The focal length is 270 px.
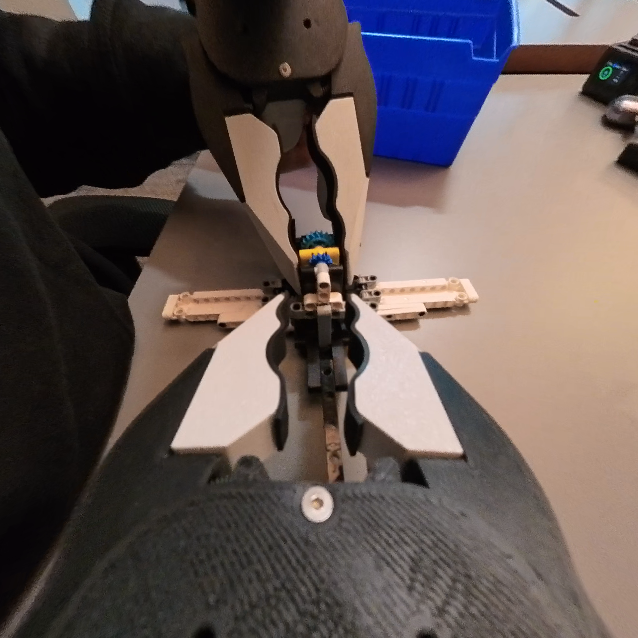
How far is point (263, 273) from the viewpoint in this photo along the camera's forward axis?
229mm

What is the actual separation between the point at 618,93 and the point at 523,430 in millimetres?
496

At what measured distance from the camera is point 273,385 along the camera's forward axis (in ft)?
0.26

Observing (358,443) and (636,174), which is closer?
(358,443)

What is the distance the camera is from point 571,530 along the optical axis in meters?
0.14

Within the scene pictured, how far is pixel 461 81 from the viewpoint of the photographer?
23.4cm

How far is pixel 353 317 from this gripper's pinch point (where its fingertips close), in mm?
38

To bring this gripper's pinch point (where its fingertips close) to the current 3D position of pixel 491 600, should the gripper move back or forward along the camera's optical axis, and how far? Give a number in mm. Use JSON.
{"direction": "back", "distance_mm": 113}

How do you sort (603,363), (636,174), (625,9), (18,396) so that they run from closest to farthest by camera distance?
(18,396) → (603,363) → (636,174) → (625,9)

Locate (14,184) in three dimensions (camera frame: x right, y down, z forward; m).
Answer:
(-0.168, -0.074, 0.147)

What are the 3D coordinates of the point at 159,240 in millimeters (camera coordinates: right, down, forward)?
(-149, -74, 252)

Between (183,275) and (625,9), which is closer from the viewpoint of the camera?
(183,275)

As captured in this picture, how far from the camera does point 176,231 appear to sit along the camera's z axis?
0.840 ft

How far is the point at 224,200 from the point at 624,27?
746mm

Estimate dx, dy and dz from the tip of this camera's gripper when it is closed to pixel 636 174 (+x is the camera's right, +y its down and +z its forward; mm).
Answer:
(344, -142, 137)

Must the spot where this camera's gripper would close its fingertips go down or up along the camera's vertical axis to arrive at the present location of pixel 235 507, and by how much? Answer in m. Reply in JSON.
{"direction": "down", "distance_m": 0.049}

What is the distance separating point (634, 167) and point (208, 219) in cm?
45.8

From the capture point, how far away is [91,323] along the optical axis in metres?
0.17

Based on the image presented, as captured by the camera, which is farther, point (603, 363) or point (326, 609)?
point (603, 363)

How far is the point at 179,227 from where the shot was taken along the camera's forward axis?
259 millimetres

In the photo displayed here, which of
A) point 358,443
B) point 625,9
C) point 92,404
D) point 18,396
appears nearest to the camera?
point 358,443

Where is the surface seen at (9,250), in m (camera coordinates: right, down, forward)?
(-0.146, -0.032, 0.126)

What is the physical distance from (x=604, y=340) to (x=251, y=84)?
0.28m

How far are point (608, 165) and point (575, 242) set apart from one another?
0.15 m

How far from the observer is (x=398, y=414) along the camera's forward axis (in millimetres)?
71

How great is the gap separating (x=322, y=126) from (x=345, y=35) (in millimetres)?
41

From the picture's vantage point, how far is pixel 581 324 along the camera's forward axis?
19.9 centimetres
